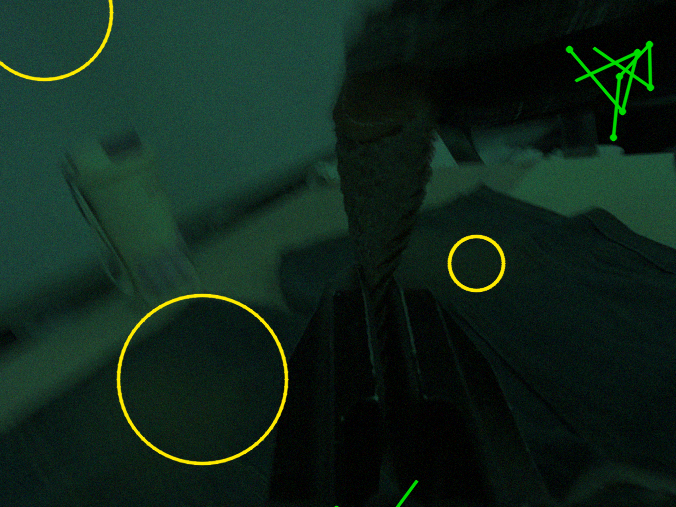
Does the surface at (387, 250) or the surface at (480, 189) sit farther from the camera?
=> the surface at (480, 189)
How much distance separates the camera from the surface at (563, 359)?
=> 24.6 cm
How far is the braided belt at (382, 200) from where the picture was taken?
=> 7.9 cm
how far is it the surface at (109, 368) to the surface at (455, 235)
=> 35.3 cm
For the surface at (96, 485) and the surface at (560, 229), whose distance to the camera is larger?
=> the surface at (560, 229)
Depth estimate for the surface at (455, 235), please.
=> 43.2 cm
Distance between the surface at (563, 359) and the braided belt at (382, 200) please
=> 22.3 cm
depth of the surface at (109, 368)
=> 36.3 cm
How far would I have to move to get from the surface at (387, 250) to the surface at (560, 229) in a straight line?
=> 35.3 cm
